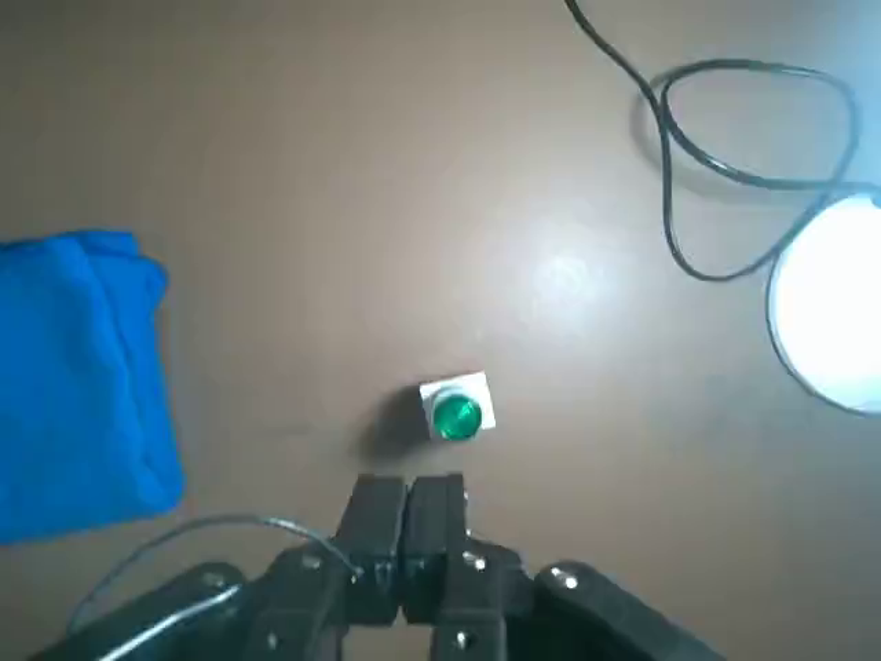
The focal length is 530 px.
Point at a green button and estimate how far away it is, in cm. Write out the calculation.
Location: (457, 416)
Opposite edges: (432, 416), (481, 416)
Apparent size = 481 - 432 = 49 px
Physical size ~ 2.3 cm
Distance from the camera = focal length * physical size / apparent size = 530 * 2.3 / 49 = 24.9 cm
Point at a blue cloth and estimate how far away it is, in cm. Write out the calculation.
Location: (87, 437)
Opposite edges: (92, 232), (92, 526)
Apparent size = 526 - 232 = 294 px
Physical size ~ 17.9 cm
Distance from the camera = focal length * physical size / apparent size = 530 * 17.9 / 294 = 32.3 cm
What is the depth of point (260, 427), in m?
0.340
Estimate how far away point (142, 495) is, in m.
0.318
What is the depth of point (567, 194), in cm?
33.1
